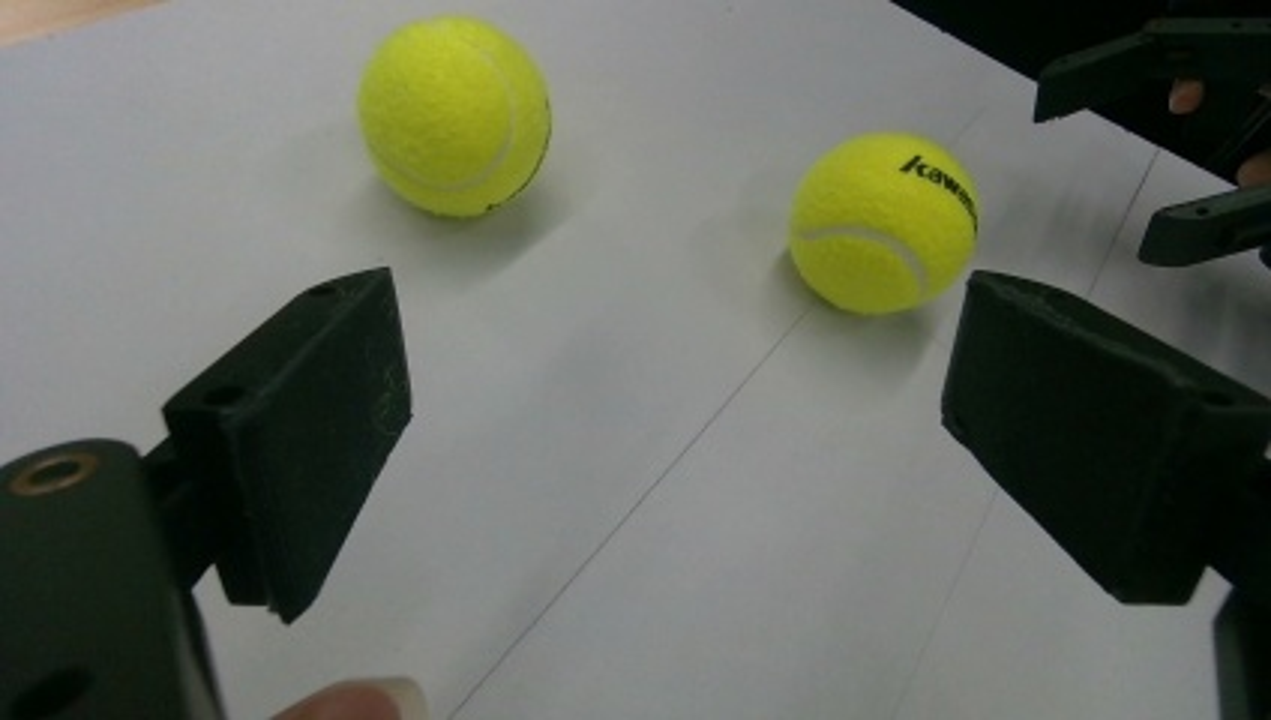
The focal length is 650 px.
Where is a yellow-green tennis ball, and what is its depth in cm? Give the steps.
Pixel: (451, 94)
Endpoints: (364, 129), (548, 103)
Apparent size = sqrt((548 - 364)^2 + (129 - 103)^2) = 186 px
Physical size ≈ 6.1 cm
Depth = focal length * physical size / apparent size = 650 * 6.1 / 186 = 21.3 cm
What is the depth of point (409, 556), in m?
0.18
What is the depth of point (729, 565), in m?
0.19
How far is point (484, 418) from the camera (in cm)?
20.4
